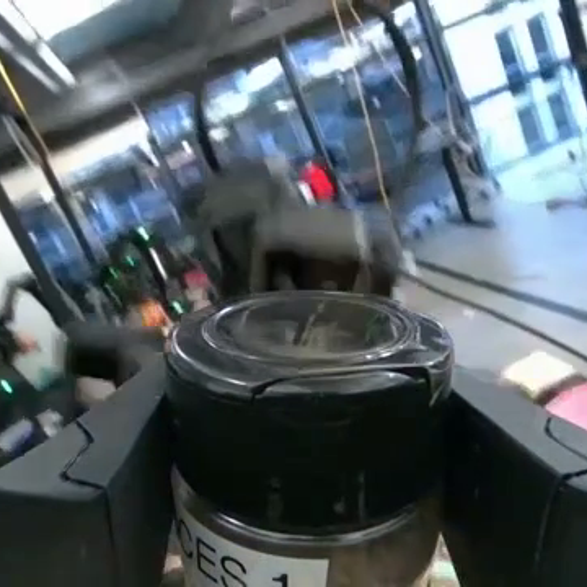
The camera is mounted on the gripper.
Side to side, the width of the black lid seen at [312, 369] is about 1.5 in.
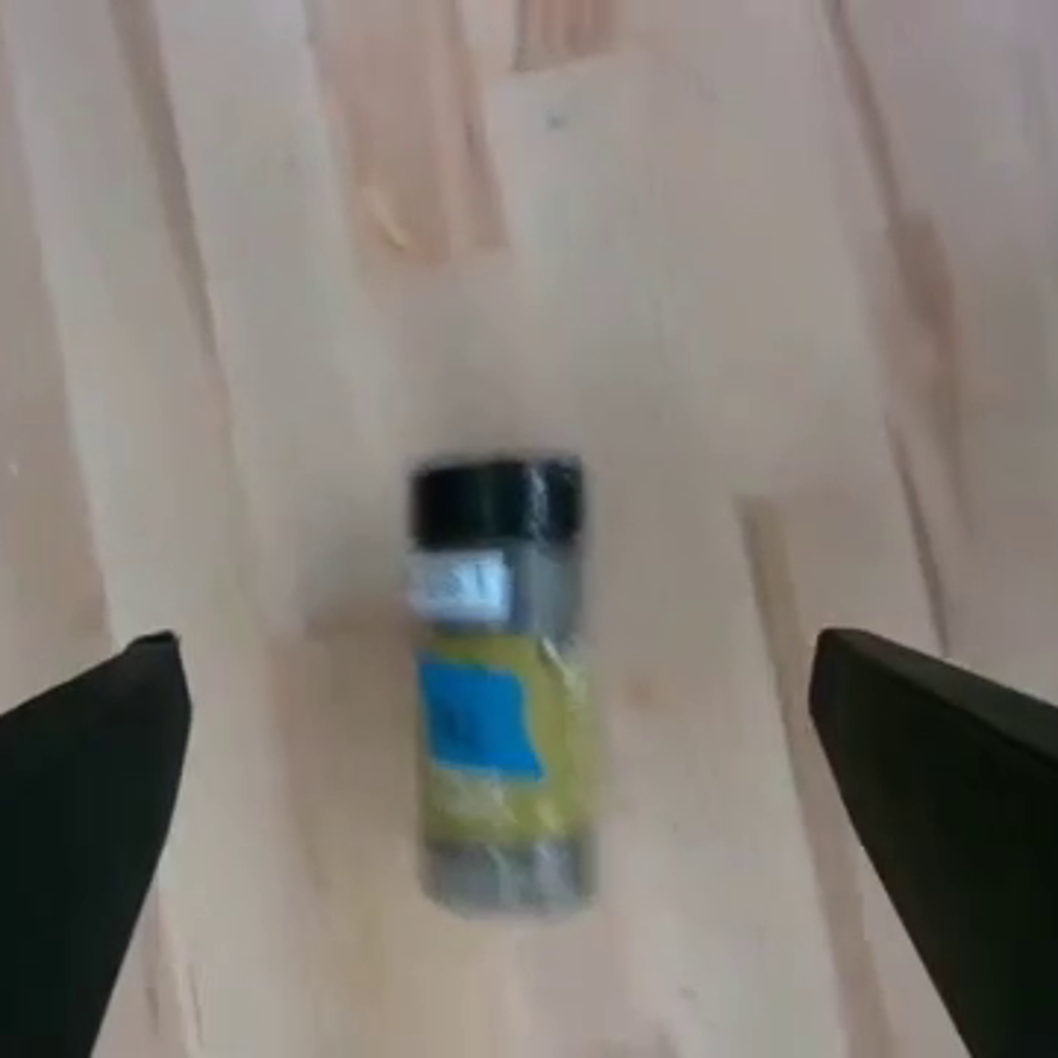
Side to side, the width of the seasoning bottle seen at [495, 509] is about 1.5 in.
